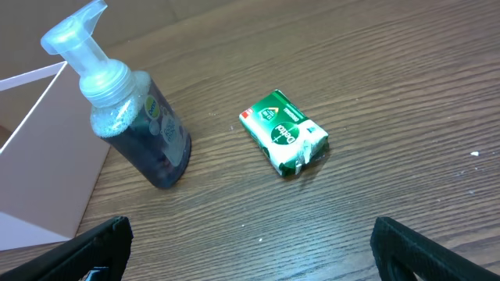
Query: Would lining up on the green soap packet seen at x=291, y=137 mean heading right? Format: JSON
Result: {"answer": true}
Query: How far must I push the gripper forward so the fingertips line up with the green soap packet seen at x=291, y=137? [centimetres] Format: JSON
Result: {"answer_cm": 14.6}
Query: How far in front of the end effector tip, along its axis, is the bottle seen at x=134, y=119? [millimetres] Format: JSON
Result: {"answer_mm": 131}
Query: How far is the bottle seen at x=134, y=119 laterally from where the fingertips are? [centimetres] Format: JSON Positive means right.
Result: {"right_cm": -9.7}
